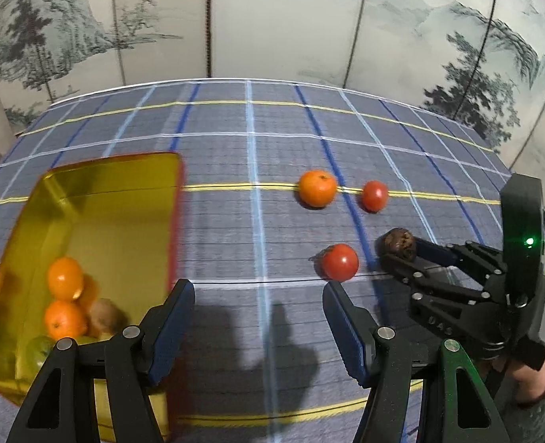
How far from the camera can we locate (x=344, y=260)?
0.604ft

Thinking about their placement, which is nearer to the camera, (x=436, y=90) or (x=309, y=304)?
(x=309, y=304)

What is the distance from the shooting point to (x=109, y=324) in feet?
0.438

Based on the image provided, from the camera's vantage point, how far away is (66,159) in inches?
10.19

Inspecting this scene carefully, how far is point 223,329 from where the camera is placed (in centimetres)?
16.4

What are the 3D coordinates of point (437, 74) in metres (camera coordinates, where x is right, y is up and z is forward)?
(0.628, 0.540, 0.629)

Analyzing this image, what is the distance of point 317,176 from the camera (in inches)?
9.14

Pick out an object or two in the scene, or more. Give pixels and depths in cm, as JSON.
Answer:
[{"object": "pale tan fruit", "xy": [104, 318], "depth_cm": 13.2}, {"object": "gold tin", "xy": [106, 221], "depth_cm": 20.6}]

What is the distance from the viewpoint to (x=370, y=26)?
0.579m

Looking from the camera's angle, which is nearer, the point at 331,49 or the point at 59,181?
the point at 59,181

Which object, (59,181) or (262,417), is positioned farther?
(59,181)

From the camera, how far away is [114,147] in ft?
0.922

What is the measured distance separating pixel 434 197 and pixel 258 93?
35.4 cm

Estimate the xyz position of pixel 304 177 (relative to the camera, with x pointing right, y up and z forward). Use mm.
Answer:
(32, 43, 237)

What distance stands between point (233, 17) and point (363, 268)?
2.605ft

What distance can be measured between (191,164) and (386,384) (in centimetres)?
27.6

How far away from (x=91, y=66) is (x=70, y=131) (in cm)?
82.5

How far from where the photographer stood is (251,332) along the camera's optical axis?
16.6 cm
